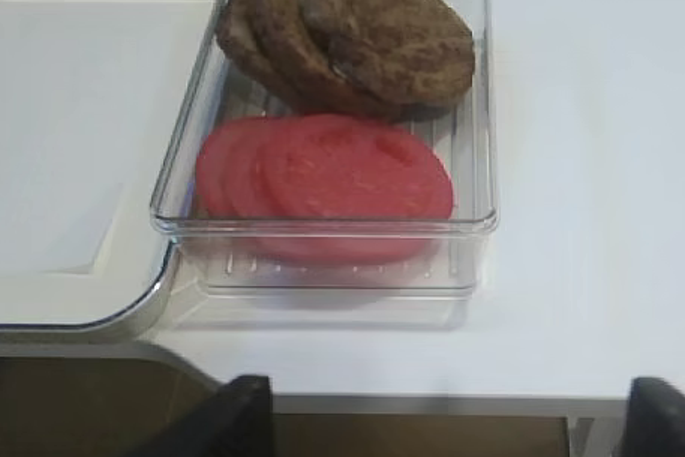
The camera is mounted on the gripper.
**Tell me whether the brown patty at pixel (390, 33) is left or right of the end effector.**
left

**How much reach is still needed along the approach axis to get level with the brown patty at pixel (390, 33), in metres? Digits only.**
0.262

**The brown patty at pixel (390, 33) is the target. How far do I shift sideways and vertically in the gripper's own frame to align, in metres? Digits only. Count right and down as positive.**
(-0.027, -0.049)

